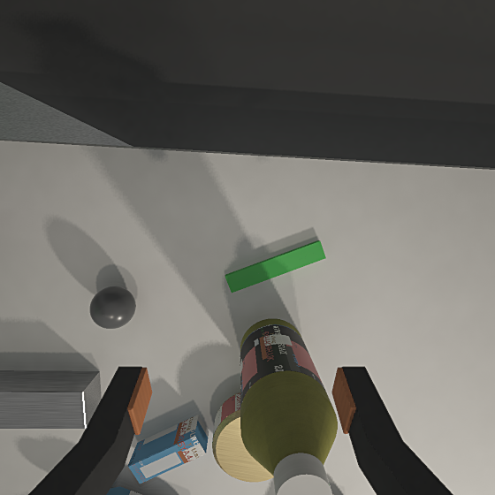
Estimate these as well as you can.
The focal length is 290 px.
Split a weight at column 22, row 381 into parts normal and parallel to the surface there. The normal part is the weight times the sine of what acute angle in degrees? 0
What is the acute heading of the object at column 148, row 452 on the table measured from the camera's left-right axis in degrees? 26
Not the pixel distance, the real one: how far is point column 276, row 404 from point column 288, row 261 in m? 0.13
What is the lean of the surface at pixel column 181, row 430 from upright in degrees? 0
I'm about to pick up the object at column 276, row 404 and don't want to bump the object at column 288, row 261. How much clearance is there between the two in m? 0.04
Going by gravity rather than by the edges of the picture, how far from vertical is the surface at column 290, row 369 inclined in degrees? 0
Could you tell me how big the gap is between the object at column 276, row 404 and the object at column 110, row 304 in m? 0.11
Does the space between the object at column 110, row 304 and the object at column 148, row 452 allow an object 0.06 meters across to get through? Yes
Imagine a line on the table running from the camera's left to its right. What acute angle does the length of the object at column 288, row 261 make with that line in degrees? 20
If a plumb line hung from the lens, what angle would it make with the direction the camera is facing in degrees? 10
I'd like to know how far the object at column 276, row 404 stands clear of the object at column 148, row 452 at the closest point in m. 0.08
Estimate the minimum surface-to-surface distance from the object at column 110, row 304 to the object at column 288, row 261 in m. 0.09
